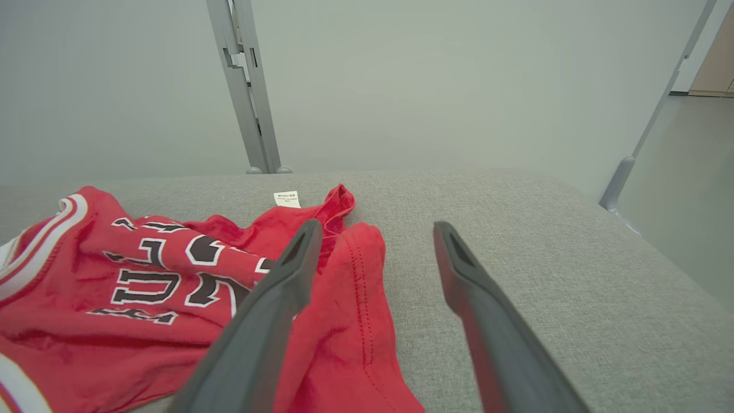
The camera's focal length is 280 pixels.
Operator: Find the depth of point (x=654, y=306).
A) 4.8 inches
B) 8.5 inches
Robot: B
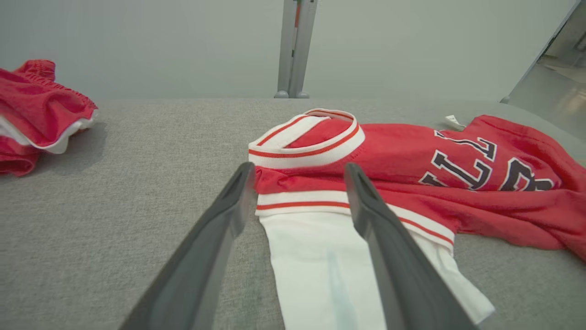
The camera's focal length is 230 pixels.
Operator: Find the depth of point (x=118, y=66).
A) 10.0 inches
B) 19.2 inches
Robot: B
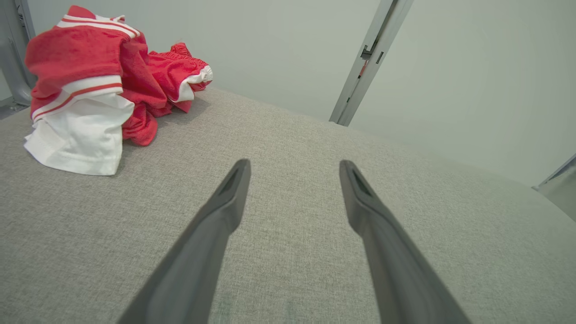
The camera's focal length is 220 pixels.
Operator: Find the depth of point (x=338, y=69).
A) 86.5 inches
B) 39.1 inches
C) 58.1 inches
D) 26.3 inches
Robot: D
